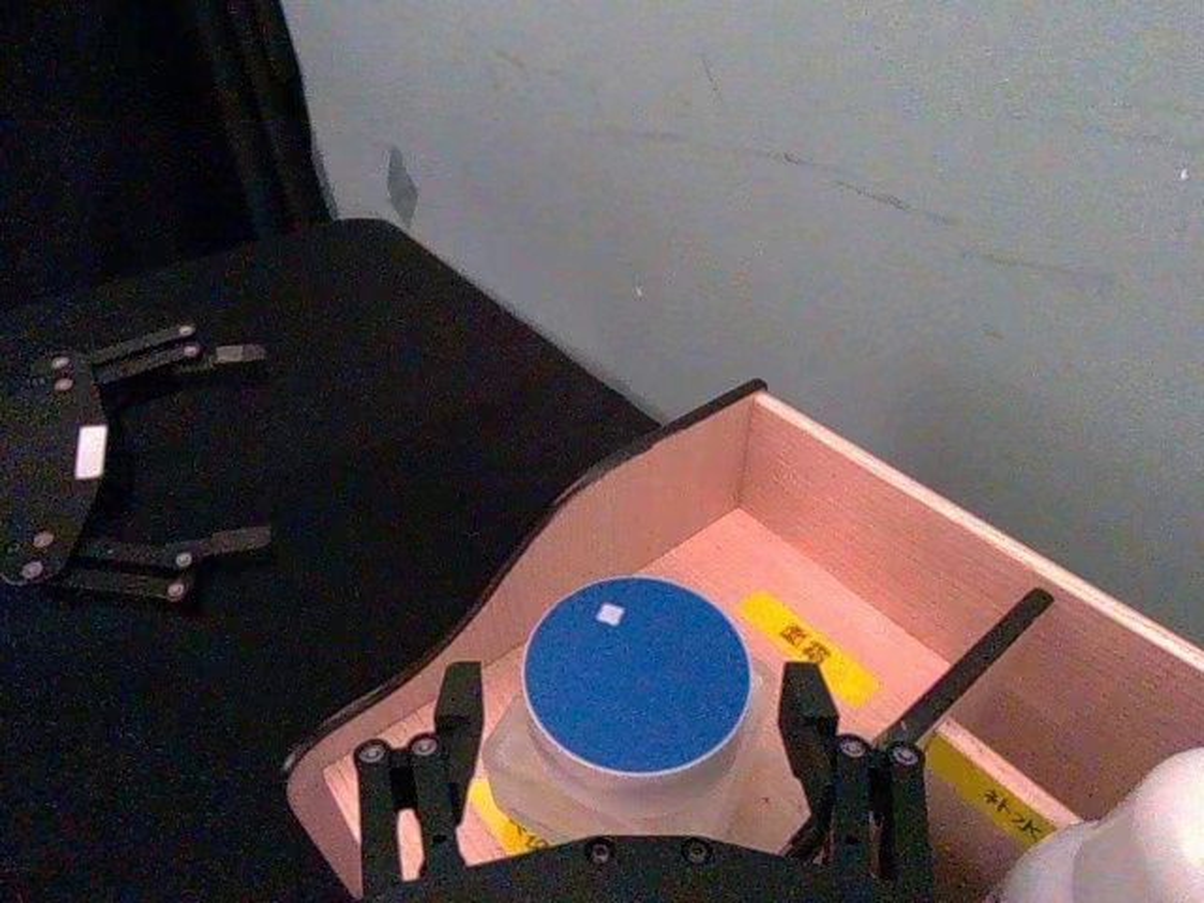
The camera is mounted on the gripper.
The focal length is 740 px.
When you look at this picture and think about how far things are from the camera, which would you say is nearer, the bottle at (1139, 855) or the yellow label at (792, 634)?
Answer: bottle
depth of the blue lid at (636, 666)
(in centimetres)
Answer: 15.1
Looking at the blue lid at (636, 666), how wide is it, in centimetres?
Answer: 4.6
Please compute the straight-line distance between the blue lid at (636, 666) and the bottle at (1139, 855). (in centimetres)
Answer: 8.4
